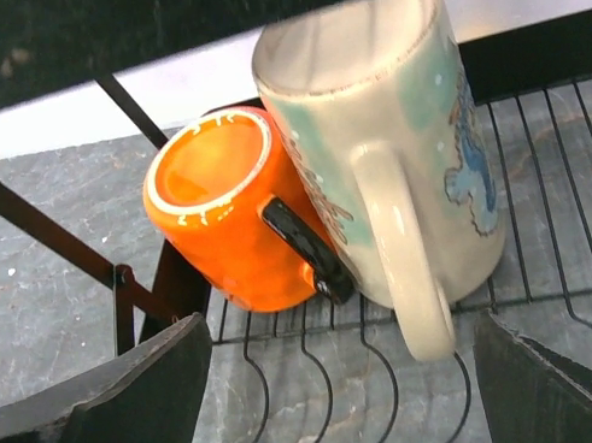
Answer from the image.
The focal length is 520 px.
Suppose the picture is spun 180°: on which side of the tall cream mug seen at (357, 63) does the orange mug seen at (229, 207) land, left or right? Format: JSON

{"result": "right"}

If the tall cream mug seen at (357, 63) and the orange mug seen at (229, 207) swapped places, which one would move rightward in the picture, the tall cream mug seen at (357, 63) or the orange mug seen at (229, 207)? Format: JSON

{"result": "the orange mug"}

